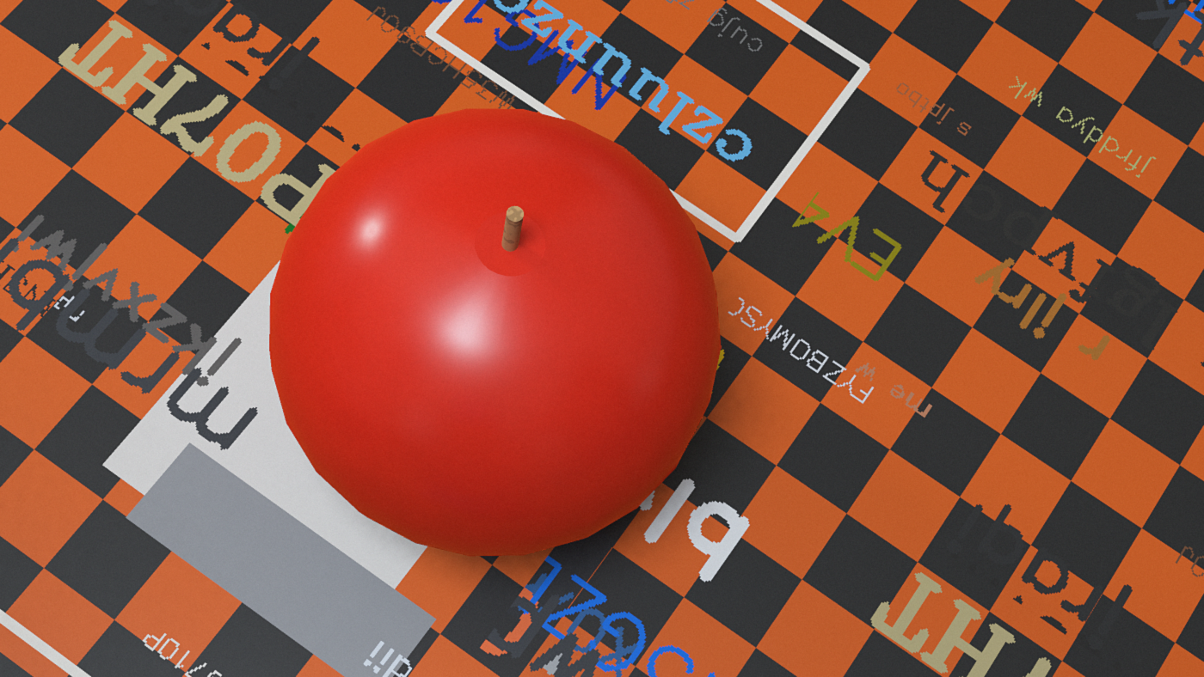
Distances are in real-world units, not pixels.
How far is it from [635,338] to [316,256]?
0.05 m

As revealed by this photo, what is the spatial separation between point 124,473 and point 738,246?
0.12 metres

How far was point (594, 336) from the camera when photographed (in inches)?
11.63

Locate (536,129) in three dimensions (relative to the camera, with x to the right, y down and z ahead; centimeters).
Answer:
(-1.0, -3.3, 31.1)

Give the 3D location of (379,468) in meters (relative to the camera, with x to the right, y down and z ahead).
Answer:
(-0.034, 0.020, 0.301)

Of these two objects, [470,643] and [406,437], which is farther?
[470,643]

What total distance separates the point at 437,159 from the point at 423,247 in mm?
16

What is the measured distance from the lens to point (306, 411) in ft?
1.01

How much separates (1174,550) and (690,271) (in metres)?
0.12

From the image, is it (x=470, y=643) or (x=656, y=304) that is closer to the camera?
(x=656, y=304)

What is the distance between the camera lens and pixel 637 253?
0.30m

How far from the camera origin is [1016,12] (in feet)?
1.32

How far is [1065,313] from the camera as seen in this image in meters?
0.38

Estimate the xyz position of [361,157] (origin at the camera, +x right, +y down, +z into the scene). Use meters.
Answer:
(-0.038, -0.029, 0.314)

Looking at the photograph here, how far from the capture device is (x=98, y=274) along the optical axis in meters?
0.36

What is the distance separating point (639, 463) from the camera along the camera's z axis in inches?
12.07

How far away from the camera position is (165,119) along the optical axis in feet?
1.22

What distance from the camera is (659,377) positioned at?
0.30m

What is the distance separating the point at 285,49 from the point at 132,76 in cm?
2.9

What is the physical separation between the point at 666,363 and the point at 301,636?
84 mm
